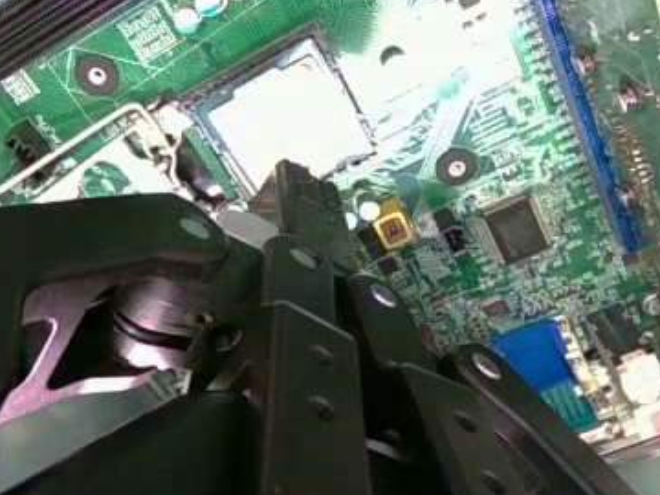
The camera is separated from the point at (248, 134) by 200 mm.
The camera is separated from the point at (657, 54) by 134 mm.
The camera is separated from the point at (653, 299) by 249 mm.
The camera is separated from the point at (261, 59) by 193 mm.
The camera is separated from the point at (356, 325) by 118 mm.
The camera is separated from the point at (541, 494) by 109 mm.
